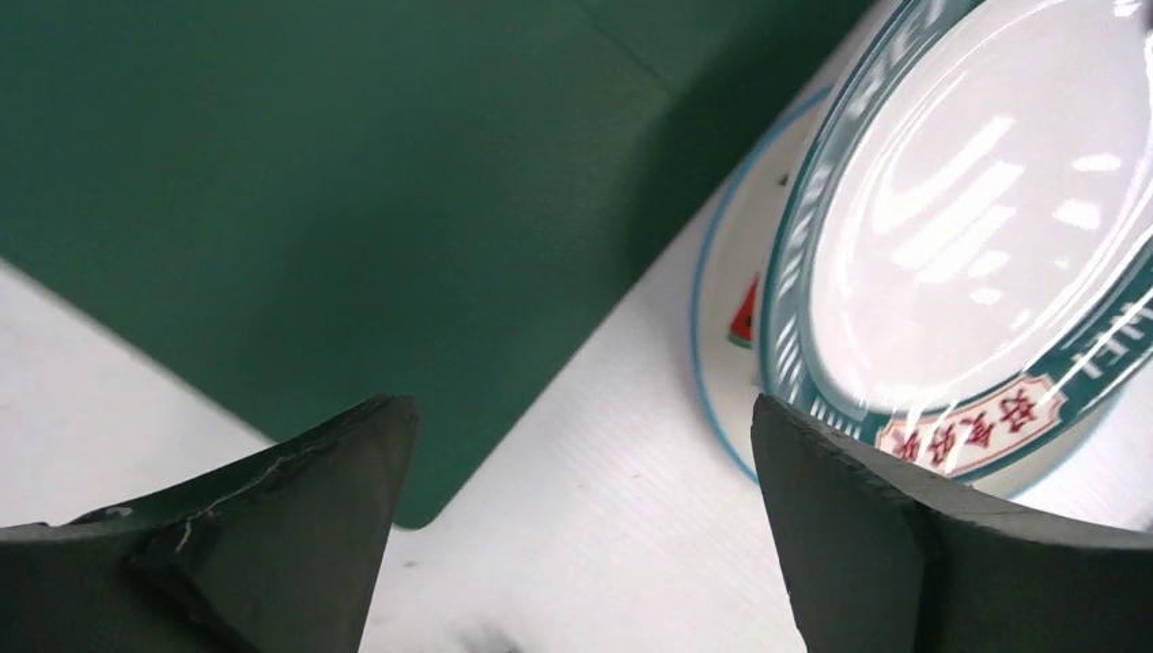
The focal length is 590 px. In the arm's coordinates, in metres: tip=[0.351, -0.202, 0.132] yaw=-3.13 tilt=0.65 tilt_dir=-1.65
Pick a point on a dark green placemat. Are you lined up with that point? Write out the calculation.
Dark green placemat: pixel (354, 196)
Where the gripper would land if lowered vertically: (563, 317)
Gap right in the image ≈ -0.084 m
Gap up in the image ≈ 0.051 m
Image right, in the arm's axes = (cos(yaw), sin(yaw)) = (cos(-3.13), sin(-3.13)) = (-1.000, -0.012)
Image up, in the arm's axes = (-sin(yaw), cos(yaw)) = (0.012, -1.000)
Move = gap right × image right + gap up × image up = -0.084 × (-1.000, -0.012) + 0.051 × (0.012, -1.000) = (0.085, -0.050) m
Target = tip + move = (0.351, -0.202) + (0.085, -0.050) = (0.436, -0.252) m
Distance to move = √(0.085² + (-0.050)²) = 0.099 m
Lined up (within 0.02 m)? 0.099 ≥ 0.02, so no
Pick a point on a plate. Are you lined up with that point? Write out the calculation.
Plate: pixel (743, 227)
Where the gripper would land if lowered vertically: (563, 317)
Gap right in the image ≈ 0.075 m
Gap up in the image ≈ 0.038 m
Image right, in the arm's axes = (cos(yaw), sin(yaw)) = (cos(-3.13), sin(-3.13)) = (-1.000, -0.012)
Image up, in the arm's axes = (-sin(yaw), cos(yaw)) = (0.012, -1.000)
Move = gap right × image right + gap up × image up = 0.075 × (-1.000, -0.012) + 0.038 × (0.012, -1.000) = (-0.075, -0.039) m
Target = tip + move = (0.351, -0.202) + (-0.075, -0.039) = (0.276, -0.241) m
Distance to move = √((-0.075)² + (-0.039)²) = 0.085 m
Lined up (within 0.02 m)? 0.085 ≥ 0.02, so no
